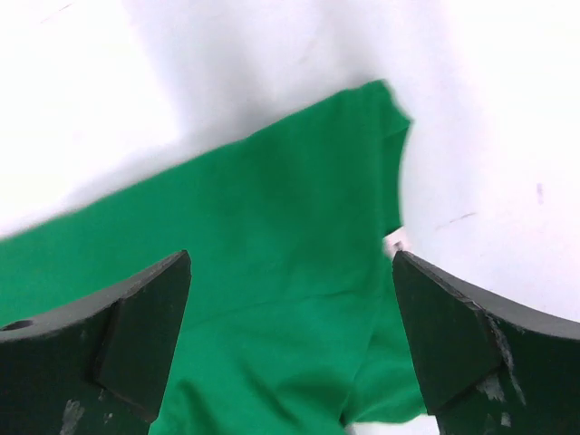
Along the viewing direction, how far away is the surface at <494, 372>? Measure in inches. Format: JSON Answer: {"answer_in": 2.9}
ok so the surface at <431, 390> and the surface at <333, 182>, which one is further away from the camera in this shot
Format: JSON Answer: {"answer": "surface at <333, 182>"}
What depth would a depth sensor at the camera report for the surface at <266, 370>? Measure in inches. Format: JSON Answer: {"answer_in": 9.3}
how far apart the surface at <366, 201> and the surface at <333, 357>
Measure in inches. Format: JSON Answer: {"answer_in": 4.2}
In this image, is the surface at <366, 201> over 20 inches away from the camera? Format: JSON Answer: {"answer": false}
